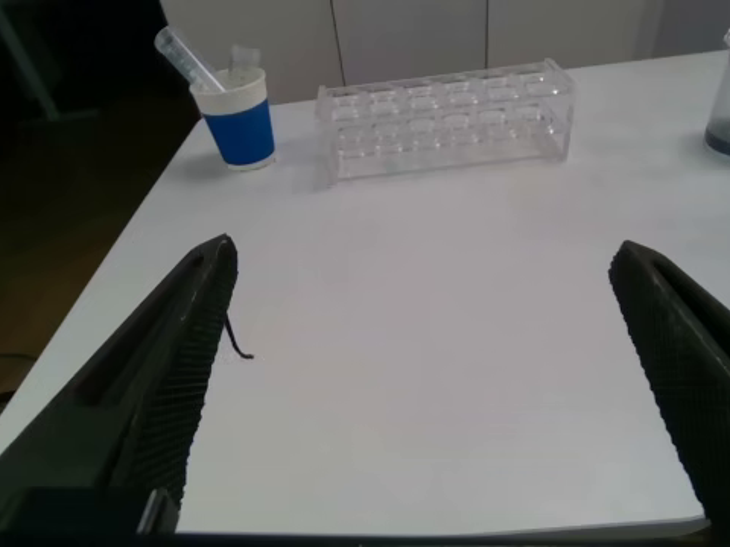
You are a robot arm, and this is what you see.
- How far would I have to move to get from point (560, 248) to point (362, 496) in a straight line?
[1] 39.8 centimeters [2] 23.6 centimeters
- [2] 23.6 centimeters
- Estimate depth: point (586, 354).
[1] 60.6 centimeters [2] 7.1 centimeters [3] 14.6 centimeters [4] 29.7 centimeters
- [4] 29.7 centimeters
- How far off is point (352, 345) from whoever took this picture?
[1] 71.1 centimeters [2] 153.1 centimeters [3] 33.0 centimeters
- [3] 33.0 centimeters
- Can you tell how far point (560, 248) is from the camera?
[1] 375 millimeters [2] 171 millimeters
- [1] 375 millimeters
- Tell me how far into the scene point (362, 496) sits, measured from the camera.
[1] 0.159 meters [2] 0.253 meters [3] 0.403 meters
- [2] 0.253 meters
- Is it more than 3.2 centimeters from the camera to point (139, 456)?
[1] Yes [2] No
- [1] Yes
